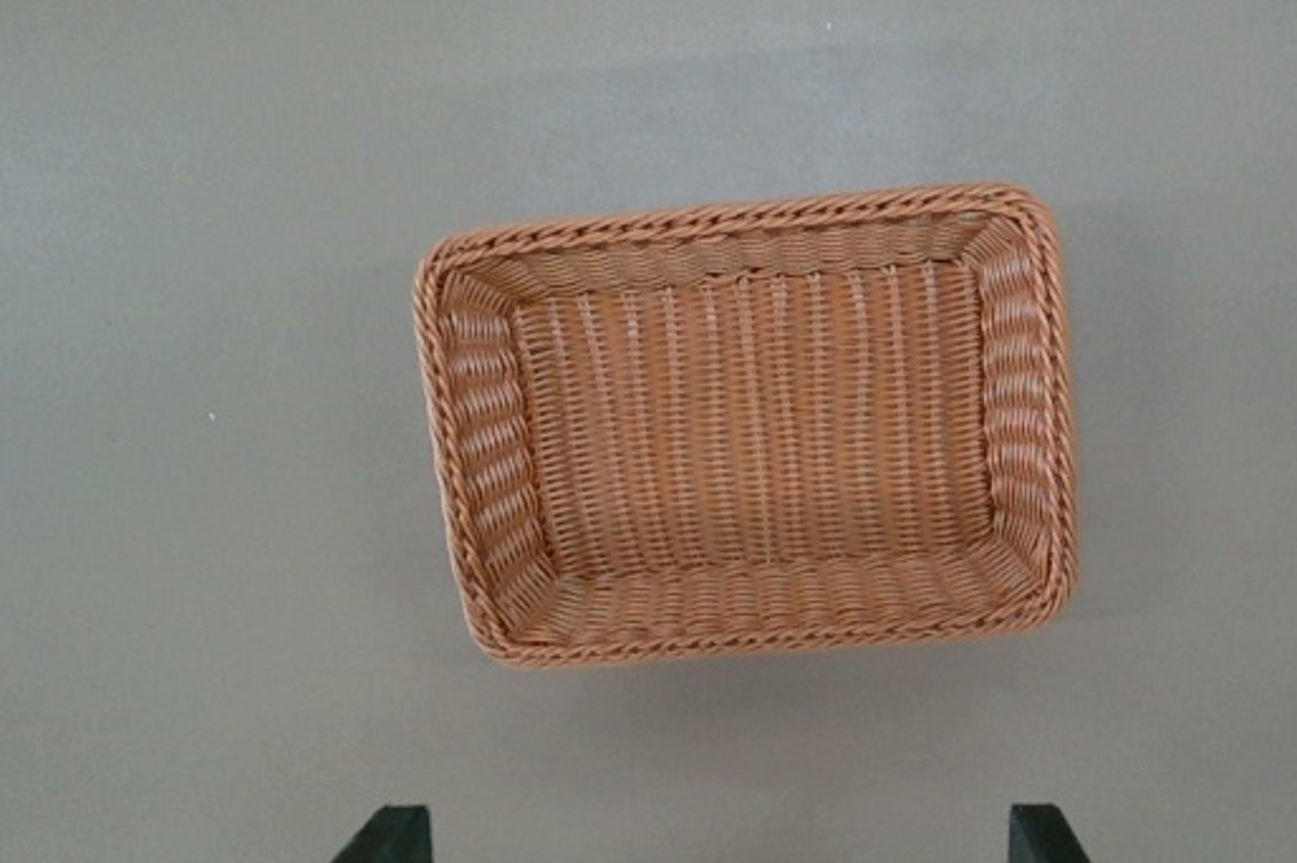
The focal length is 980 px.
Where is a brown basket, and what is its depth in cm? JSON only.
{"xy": [758, 422], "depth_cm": 58.2}
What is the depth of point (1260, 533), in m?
0.59
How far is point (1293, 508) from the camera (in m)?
0.59
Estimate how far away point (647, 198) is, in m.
0.56
